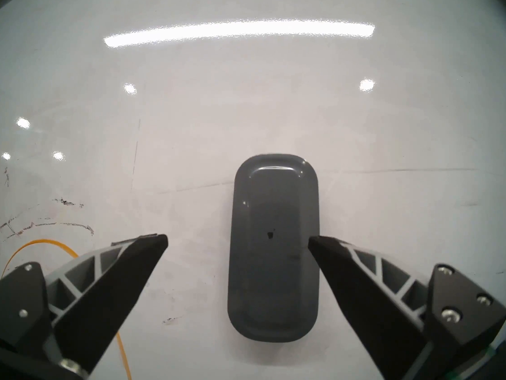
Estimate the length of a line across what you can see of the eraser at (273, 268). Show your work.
Actual size: about 12.7 cm
Opposite edges: (271, 342), (278, 154)
Size in the image = sqrt((278 - 271)^2 + (342 - 154)^2) = 188 px
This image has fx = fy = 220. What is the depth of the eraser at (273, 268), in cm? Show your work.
Distance from the camera = focal length * actual size / size in the image = 220 * 12.7 / 188 = 14.9 cm
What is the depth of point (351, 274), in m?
0.08
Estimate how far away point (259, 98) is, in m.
0.20
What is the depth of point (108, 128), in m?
0.21
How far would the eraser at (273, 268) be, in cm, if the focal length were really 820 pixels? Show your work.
Distance from the camera = focal length * actual size / size in the image = 820 * 12.7 / 188 = 55.4 cm
